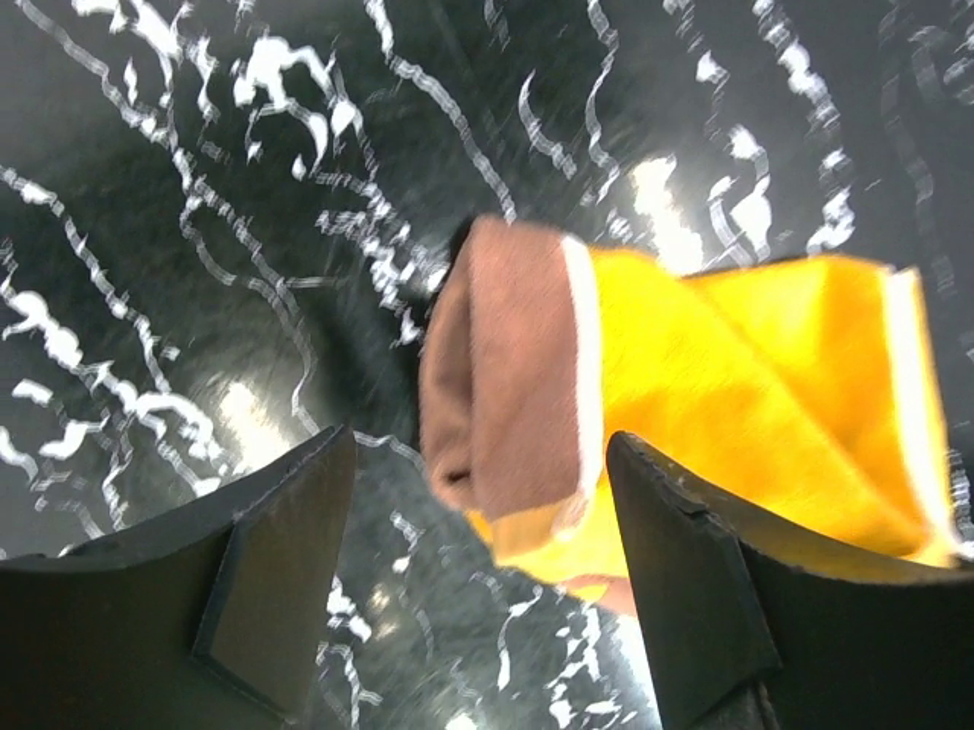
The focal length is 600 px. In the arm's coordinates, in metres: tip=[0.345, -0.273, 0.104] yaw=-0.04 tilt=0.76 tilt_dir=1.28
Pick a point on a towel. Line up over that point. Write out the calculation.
Towel: pixel (827, 326)
Where the gripper would land: (437, 396)
Gap right in the picture: about 0.162 m
Gap up in the picture: about 0.026 m
Picture right, in the arm's axes = (cos(yaw), sin(yaw)) = (cos(-0.04), sin(-0.04)) = (0.999, -0.040)
Picture up, in the arm's axes = (-sin(yaw), cos(yaw)) = (0.040, 0.999)
Move = gap right * picture right + gap up * picture up = 0.162 * (0.999, -0.040) + 0.026 * (0.040, 0.999) = (0.163, 0.019) m
Goal = tip + move = (0.345, -0.273) + (0.163, 0.019) = (0.508, -0.254) m
Length of the move = sqrt(0.163^2 + 0.019^2) = 0.164 m
Already lined up (within 0.02 m)? 0.164 >= 0.02, so no
